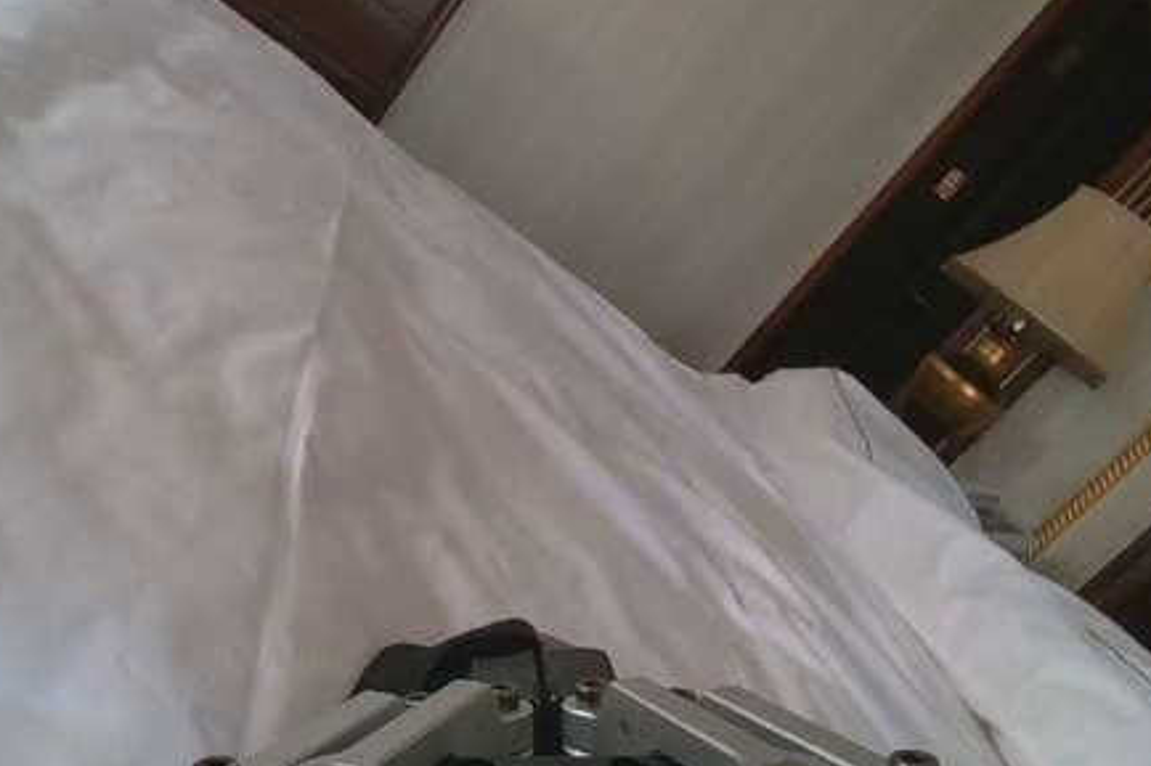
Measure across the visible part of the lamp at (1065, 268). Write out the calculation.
Real span ≈ 32.4 cm
Opposite edges: (1025, 320), (1116, 203)
Span in the image = √((1116 − 1025)² + (320 − 203)²) = 148 px
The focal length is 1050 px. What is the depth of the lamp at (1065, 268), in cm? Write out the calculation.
Depth = focal length × real span / span in the image = 1050 × 32.4 / 148 = 229.9 cm
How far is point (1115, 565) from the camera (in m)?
2.07
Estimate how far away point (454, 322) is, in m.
0.87
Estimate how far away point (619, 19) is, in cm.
320.1
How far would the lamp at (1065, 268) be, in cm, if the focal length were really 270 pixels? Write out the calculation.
Depth = focal length × real span / span in the image = 270 × 32.4 / 148 = 59.1 cm
